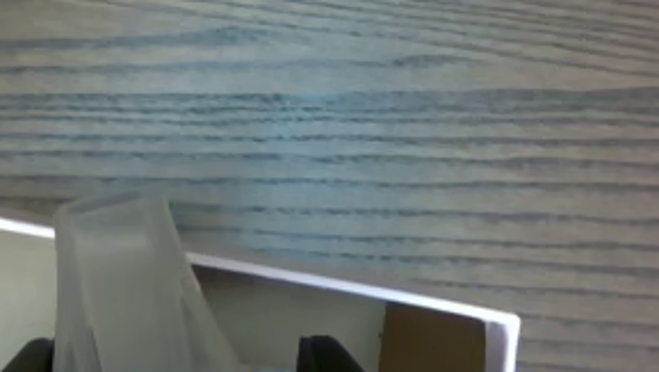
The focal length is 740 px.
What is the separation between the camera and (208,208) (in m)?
0.269

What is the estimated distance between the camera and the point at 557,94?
0.295 m

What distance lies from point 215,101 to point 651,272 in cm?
16.8

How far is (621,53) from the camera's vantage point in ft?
0.985

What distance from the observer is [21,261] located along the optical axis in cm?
25.4

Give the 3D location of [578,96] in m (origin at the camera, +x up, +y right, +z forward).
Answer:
(0.034, 0.090, 0.297)

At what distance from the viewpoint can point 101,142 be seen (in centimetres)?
26.2

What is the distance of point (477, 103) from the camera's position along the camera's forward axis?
0.289 meters

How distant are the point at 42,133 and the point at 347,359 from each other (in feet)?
0.669

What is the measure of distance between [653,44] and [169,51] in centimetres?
18.1

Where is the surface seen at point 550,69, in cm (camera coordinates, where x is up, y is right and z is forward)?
(4.4, 8.0, 29.5)

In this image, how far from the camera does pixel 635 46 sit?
302 mm

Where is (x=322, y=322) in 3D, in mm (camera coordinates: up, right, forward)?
(-46, -4, 261)

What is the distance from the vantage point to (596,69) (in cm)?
29.8

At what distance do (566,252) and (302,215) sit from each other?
0.096m

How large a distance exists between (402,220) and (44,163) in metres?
0.132

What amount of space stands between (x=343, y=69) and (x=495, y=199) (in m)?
0.073

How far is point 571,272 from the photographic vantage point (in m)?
0.293
